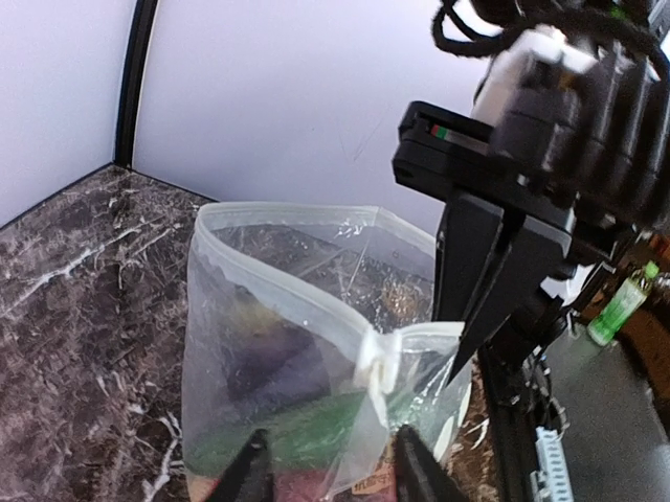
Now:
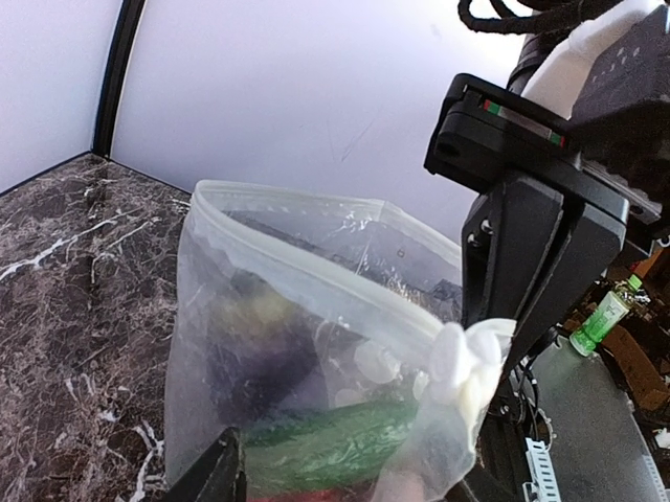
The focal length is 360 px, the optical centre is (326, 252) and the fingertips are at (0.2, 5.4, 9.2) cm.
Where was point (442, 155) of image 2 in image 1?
[401, 176]
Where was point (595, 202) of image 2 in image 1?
[536, 213]
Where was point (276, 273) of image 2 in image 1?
[258, 286]
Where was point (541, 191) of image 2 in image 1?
[482, 207]
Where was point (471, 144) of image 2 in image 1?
[420, 169]
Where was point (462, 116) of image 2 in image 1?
[411, 144]
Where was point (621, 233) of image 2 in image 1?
[564, 241]
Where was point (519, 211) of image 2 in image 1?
[462, 226]
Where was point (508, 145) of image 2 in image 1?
[451, 167]
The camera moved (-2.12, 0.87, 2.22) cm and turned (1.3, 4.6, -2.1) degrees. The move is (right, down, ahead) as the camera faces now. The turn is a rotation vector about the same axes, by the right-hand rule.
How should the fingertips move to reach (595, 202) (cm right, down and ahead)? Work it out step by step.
In image 1: (536, 213)
Lens distortion: too large to triangulate
Depth by eye ≈ 9.0 cm
Right of the camera ≈ 8.4 cm
Down from the camera ≈ -1.6 cm
From the fingertips = (right, down, depth) - fingertips = (8.4, -1.6, 9.0) - (0.2, 5.4, 9.2) = (8.2, -7.0, -0.2) cm
Between the fingers? no
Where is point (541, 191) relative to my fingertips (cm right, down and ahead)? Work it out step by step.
In image 1: (482, 207)
Lens distortion: too large to triangulate
Depth by eye ≈ 9.4 cm
Right of the camera ≈ 6.5 cm
Down from the camera ≈ -1.8 cm
From the fingertips = (right, down, depth) - fingertips = (6.5, -1.8, 9.4) - (0.2, 5.4, 9.2) = (6.3, -7.2, 0.2) cm
Between the fingers? no
